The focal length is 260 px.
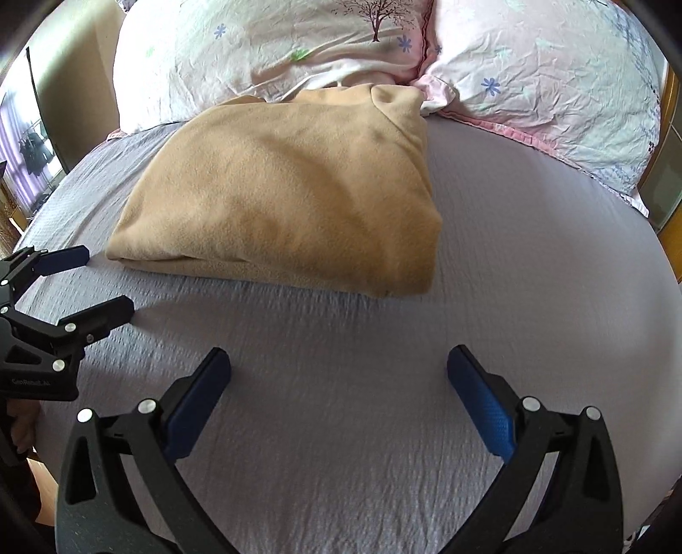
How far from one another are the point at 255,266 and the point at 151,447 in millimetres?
88

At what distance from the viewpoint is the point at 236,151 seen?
123 mm

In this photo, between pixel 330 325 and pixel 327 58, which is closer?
pixel 330 325

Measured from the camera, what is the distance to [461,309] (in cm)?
12.3

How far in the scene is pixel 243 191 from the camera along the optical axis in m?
0.11

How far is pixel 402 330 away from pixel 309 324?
0.04 m

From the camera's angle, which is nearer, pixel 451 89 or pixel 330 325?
pixel 330 325

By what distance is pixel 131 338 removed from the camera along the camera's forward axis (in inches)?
4.40

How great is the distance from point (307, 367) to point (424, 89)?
0.34 metres

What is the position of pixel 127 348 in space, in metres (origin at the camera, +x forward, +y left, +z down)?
(0.108, 0.120, 0.040)

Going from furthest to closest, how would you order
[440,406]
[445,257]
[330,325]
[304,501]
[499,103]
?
[499,103]
[445,257]
[330,325]
[440,406]
[304,501]

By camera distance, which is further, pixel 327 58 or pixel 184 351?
pixel 327 58

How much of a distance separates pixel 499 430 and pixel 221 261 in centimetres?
13.5

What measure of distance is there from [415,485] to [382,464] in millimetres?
18

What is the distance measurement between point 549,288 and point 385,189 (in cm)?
13.0

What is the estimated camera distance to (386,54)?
0.23 m

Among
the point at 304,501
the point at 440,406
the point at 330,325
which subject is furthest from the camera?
the point at 330,325

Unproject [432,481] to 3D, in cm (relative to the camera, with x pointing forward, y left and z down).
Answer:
(7.8, -3.8, 8.3)

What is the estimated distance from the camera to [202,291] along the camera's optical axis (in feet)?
0.43

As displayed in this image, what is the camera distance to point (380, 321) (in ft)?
0.40

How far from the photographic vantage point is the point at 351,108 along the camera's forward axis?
0.521 ft

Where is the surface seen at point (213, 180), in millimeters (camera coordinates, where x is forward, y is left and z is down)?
(118, 66, -51)

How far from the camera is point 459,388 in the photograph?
0.10 m
